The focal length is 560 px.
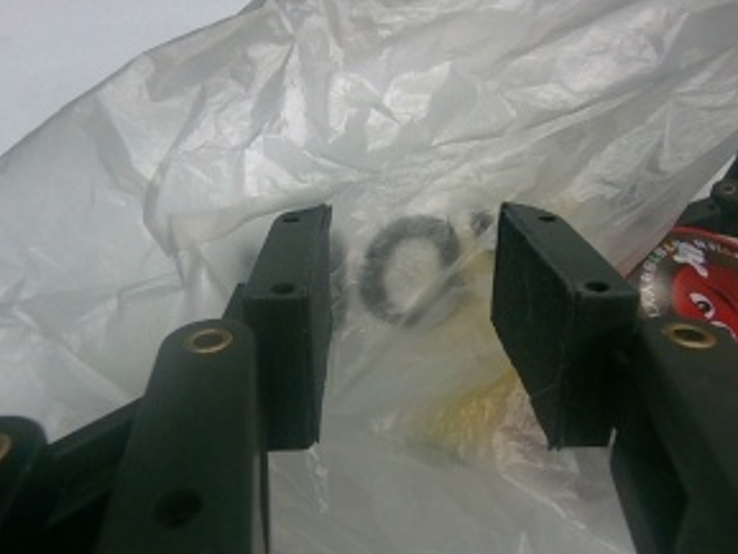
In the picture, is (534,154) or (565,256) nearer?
(565,256)

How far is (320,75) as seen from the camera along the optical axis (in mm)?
153

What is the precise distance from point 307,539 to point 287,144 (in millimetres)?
114

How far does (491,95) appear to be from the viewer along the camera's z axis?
0.157 metres

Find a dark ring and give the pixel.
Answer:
[399, 261]

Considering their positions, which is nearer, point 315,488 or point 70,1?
point 315,488

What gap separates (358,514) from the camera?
0.166 meters

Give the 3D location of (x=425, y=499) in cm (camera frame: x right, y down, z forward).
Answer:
(1.7, 6.8, 17.0)

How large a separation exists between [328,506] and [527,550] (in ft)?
0.204

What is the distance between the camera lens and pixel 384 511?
167mm

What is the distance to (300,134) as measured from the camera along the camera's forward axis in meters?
0.151

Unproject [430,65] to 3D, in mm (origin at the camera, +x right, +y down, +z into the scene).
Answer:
(18, -61, 157)

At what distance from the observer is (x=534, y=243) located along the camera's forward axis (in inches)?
3.60

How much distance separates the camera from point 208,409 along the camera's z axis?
0.203 ft

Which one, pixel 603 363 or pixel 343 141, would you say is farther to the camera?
pixel 343 141

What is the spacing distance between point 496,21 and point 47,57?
218mm

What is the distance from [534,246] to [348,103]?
0.082 meters

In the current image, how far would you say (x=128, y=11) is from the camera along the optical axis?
296 mm
